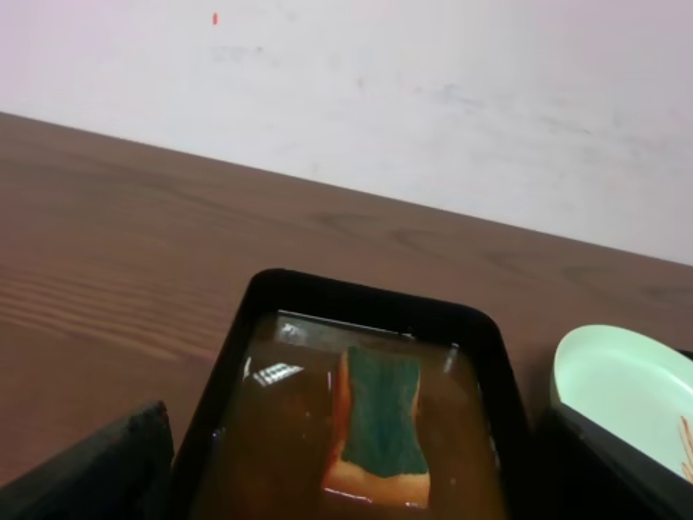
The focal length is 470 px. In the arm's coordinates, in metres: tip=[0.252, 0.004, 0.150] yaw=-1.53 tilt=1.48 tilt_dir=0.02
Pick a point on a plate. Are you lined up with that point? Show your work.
Plate: at (644, 392)
Where the gripper would land if it went straight down: below the image
Gap right in the image ≈ 0.255 m
Gap up in the image ≈ 0.184 m
Image right, in the arm's axes = (cos(yaw), sin(yaw)) = (cos(-1.53), sin(-1.53)) = (0.041, -0.999)
Image up, in the arm's axes = (-sin(yaw), cos(yaw)) = (0.999, 0.041)
Move = gap right · image right + gap up · image up = 0.255 · (0.041, -0.999) + 0.184 · (0.999, 0.041) = (0.194, -0.247) m
Goal = tip + move = (0.252, 0.004) + (0.194, -0.247) = (0.446, -0.243) m
Distance to move = √(0.194² + (-0.247)²) = 0.314 m
Lined up (within 0.02 m)? 0.314 ≥ 0.02, so no
